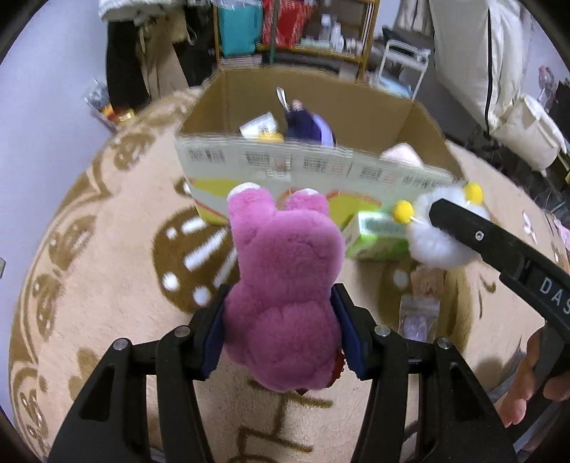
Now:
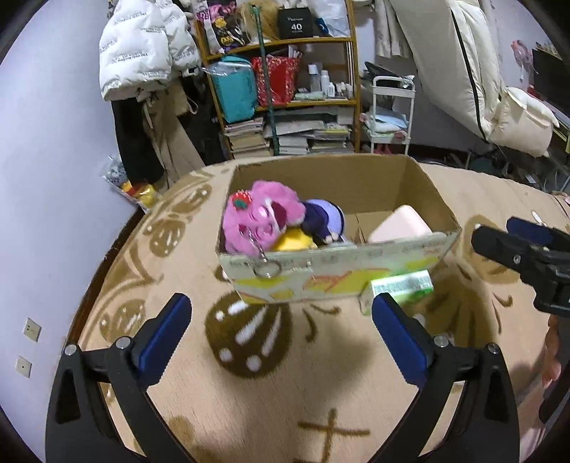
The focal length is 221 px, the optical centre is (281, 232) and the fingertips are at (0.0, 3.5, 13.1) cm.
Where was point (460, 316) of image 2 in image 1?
[445, 284]
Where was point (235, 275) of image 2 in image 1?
[194, 172]
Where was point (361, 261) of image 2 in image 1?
[351, 180]
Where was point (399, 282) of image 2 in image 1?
[389, 222]
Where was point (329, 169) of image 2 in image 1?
[328, 93]
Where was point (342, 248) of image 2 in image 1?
[333, 152]
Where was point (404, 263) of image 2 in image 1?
[400, 199]
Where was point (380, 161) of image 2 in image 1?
[385, 98]
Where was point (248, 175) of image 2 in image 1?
[235, 80]
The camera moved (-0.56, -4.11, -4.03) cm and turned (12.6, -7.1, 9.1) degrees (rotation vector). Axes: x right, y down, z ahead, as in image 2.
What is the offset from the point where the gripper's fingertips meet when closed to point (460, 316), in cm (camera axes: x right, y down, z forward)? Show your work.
Match in image 1: (445, 284)
Lens distortion: too large to triangulate
Estimated depth ≈ 20.5 cm
Right of the camera ≈ 23.7 cm
Down from the camera ≈ 11.1 cm
From the fingertips = (right, down, depth) - fingertips = (23.7, 11.1, 20.5) - (0.0, 3.5, 13.1) = (23.7, 7.6, 7.4) cm
If I closed now, would that point be between the fingertips? no
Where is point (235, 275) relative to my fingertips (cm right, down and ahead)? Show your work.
Match in image 1: (194, 172)
Lens distortion: too large to triangulate
Estimated depth ≈ 20.6 cm
Right of the camera ≈ -4.5 cm
Down from the camera ≈ 4.1 cm
From the fingertips = (right, down, depth) - fingertips = (-4.5, 4.1, 20.6) - (0.0, 3.5, 13.1) = (-4.5, 0.6, 7.5) cm
If I closed now, would that point be between the fingertips? no
